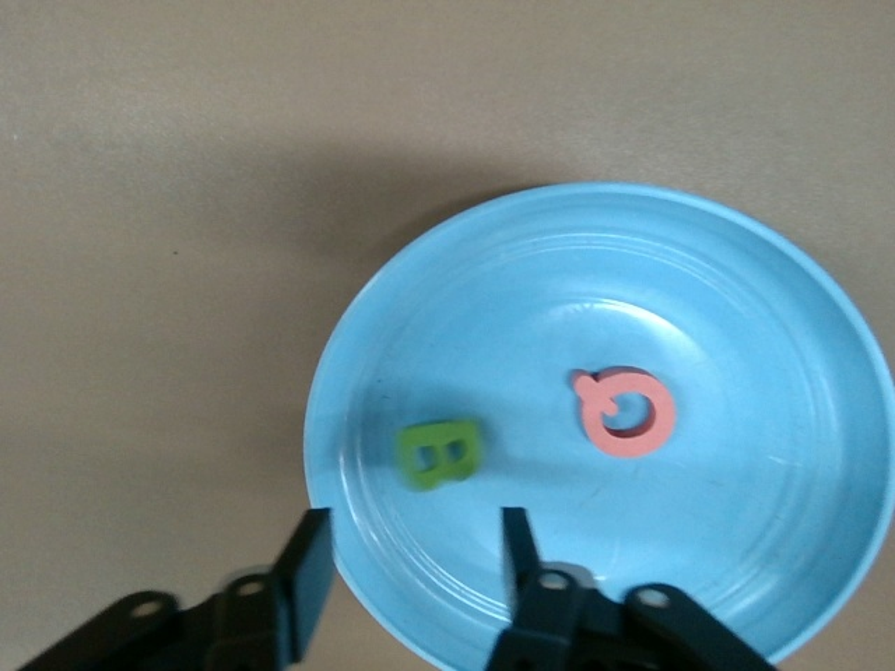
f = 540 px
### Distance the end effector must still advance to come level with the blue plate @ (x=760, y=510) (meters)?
0.030m

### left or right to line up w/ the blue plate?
right

